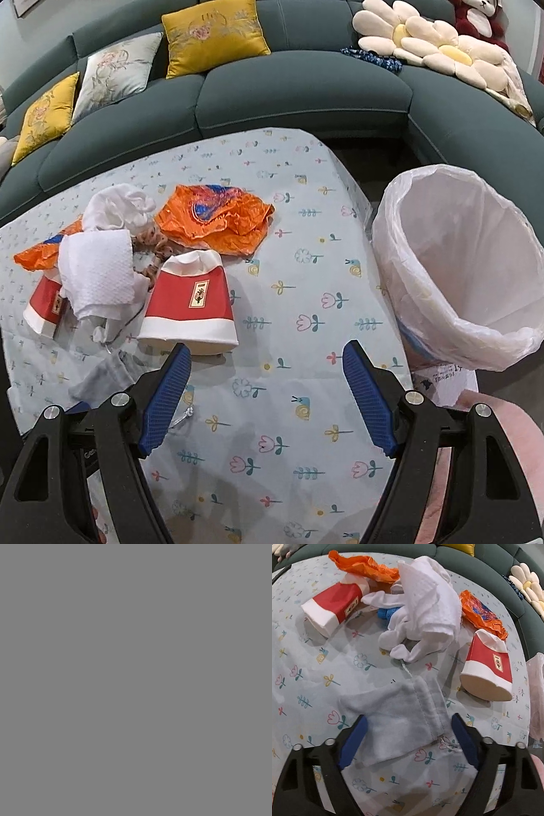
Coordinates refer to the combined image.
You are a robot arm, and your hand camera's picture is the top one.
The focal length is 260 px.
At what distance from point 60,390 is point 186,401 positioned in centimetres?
17.1

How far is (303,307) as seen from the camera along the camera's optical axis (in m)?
0.227

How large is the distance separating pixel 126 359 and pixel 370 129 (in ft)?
2.992

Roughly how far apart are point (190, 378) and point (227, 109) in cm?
72.1

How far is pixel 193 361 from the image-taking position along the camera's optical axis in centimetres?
21.2

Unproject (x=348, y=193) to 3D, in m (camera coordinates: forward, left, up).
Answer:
(0.297, -0.093, 0.096)

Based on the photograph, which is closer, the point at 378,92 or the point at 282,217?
the point at 282,217

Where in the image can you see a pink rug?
(517, 453)

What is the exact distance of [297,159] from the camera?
332 millimetres

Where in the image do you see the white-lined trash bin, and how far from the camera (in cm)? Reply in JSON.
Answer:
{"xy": [462, 268], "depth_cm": 35.8}

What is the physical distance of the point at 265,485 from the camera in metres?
0.153

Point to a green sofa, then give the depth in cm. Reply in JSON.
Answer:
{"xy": [299, 96], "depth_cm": 63.2}

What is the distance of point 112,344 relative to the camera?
22.6cm

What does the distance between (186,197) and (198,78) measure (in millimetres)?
814

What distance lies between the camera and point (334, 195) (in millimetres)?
290

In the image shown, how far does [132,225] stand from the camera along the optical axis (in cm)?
27.9

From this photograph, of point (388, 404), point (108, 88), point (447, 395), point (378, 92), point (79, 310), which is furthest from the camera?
point (108, 88)

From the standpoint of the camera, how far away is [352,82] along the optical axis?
0.616 metres

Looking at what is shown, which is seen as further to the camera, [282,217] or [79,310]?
[282,217]

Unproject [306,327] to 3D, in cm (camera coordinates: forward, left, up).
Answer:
(21.8, -3.0, -4.8)
